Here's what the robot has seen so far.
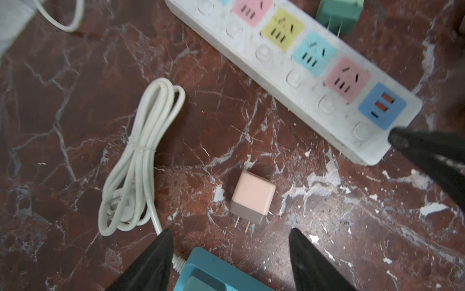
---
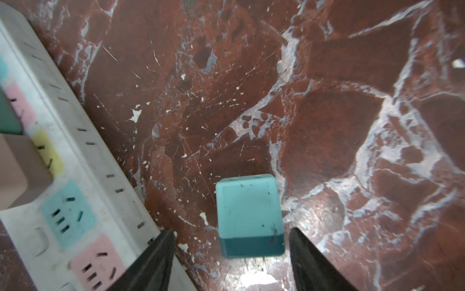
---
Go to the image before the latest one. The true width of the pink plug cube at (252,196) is 41 mm.
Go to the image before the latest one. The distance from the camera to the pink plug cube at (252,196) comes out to 176 mm.
